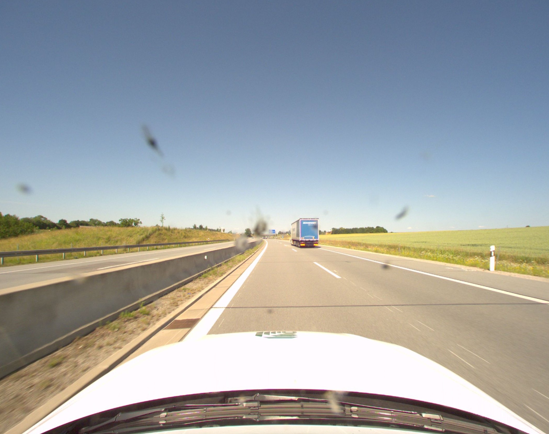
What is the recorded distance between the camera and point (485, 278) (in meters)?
8.56

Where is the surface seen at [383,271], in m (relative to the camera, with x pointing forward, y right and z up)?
(10.61, 4.63, -2.30)

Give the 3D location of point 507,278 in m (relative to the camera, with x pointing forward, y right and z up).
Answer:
(8.53, 7.94, -2.07)

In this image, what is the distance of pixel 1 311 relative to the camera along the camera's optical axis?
9.15ft

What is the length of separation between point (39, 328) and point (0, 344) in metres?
0.49

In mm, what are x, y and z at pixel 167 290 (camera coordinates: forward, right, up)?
(6618, -2861, -1959)

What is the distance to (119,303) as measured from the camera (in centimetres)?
467

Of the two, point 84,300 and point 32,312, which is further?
point 84,300

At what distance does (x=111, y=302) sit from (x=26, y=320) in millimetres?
1540

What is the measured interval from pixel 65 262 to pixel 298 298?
16.7 m

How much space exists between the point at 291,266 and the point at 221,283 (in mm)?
5025

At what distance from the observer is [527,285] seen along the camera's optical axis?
284 inches

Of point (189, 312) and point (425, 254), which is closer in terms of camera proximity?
point (189, 312)

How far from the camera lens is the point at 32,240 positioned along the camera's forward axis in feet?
116

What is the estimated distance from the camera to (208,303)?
233 inches

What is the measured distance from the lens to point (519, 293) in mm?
6337

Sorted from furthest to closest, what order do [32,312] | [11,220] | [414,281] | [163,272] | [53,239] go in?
[11,220], [53,239], [414,281], [163,272], [32,312]

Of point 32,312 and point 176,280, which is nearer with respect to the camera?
point 32,312

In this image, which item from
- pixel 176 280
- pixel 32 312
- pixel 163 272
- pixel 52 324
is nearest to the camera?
pixel 32 312

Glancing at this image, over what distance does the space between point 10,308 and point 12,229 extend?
224ft

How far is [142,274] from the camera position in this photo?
577 cm

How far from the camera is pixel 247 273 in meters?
10.7

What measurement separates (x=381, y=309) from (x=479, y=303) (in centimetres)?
231
